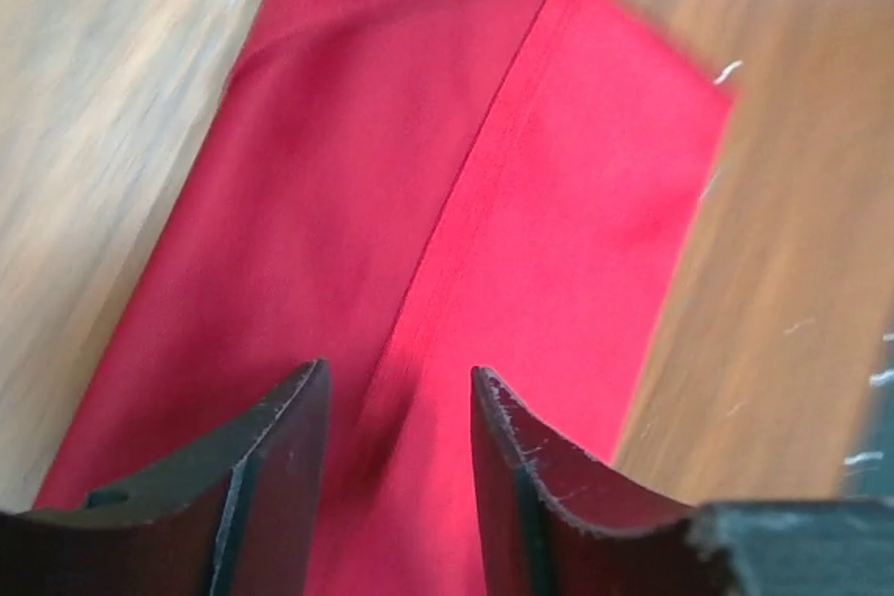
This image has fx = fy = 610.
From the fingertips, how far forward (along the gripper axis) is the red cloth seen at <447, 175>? Approximately 59 mm.
